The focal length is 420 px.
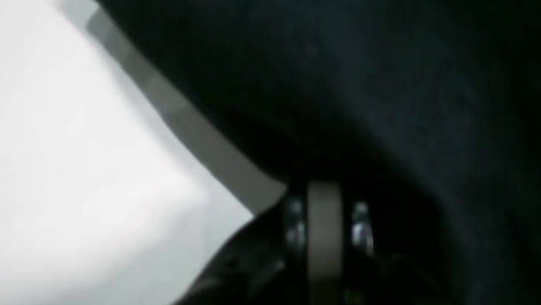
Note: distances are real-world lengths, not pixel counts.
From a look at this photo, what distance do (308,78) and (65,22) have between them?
7.2 centimetres

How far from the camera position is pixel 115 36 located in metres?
0.13

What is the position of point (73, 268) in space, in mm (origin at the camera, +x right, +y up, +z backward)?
(-52, -31, -116)

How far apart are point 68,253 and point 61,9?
0.07m

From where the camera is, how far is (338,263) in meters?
0.09

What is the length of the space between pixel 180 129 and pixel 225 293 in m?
0.06

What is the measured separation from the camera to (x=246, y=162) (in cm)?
12.5

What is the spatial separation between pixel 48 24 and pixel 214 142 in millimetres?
56

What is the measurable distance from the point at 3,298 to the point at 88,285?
0.02 metres

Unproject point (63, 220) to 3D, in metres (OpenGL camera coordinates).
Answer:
(-0.055, -0.019, -0.119)

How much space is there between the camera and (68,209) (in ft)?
0.39

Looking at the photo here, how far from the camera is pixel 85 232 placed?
0.389ft

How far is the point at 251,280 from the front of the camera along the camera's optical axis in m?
0.08

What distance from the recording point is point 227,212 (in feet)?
0.40

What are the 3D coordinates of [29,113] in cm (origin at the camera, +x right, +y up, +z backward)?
(-6.5, 1.0, -12.4)

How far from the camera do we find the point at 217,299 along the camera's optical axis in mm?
74

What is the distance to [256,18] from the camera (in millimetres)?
112
